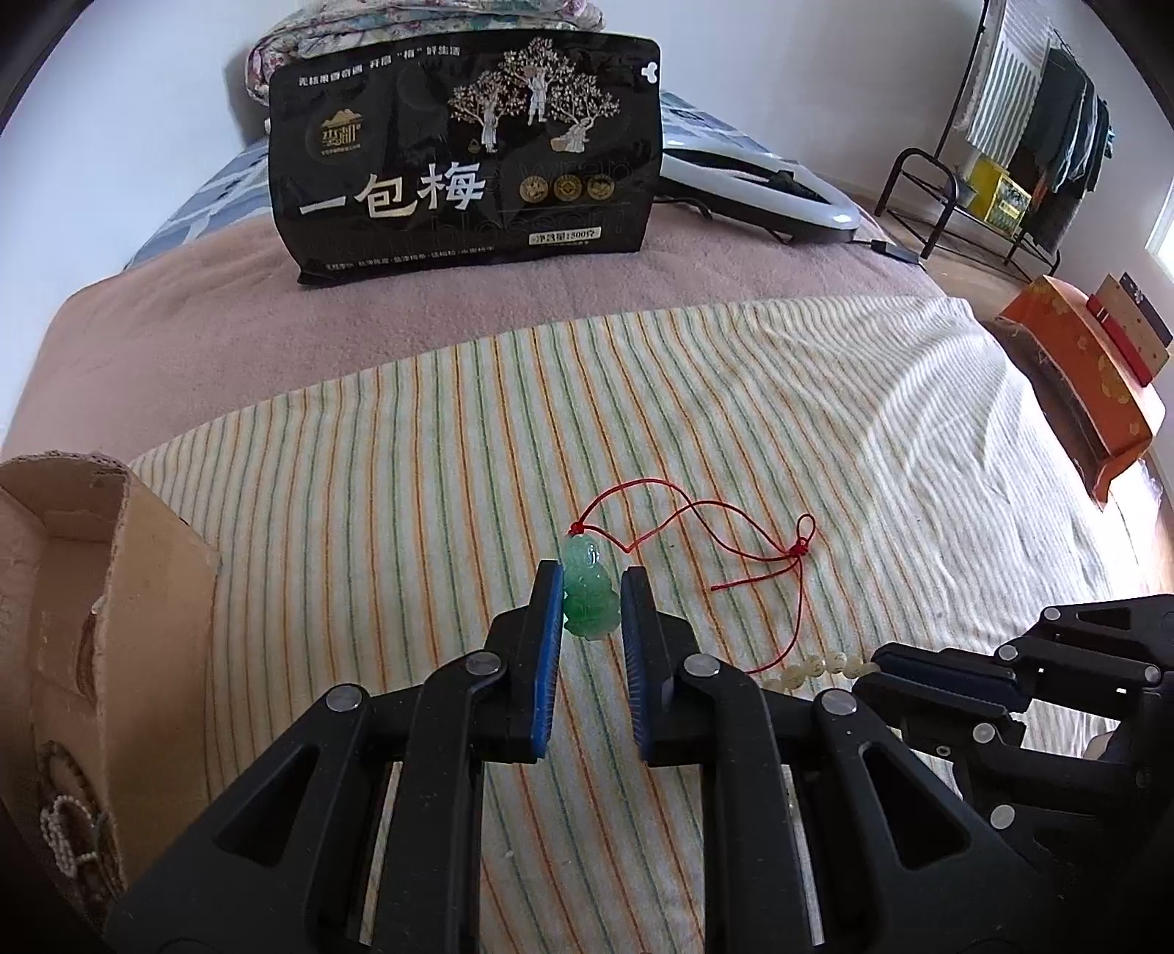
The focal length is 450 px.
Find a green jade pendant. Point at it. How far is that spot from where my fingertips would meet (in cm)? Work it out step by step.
Where the fingertips would meet: pixel (588, 580), depth ~ 13.1 cm
Green jade pendant: pixel (589, 593), depth ~ 11.9 cm
Ahead = object depth - fingertip depth = 11.9 - 13.1 = -1.2 cm
Right of the fingertips ~ 0.0 cm
Down from the fingertips ~ 0.0 cm
Straight-line distance = sqrt(ahead**2 + right**2 + down**2) = sqrt((-1.2)**2 + 0.0**2 + 0.0**2) = 1.2 cm
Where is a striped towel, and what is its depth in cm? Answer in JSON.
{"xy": [441, 456], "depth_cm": 17.1}
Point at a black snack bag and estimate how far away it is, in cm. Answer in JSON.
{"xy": [470, 155], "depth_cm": 20.8}
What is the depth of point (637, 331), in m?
0.223
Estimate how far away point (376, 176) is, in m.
0.197
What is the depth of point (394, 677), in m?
0.124
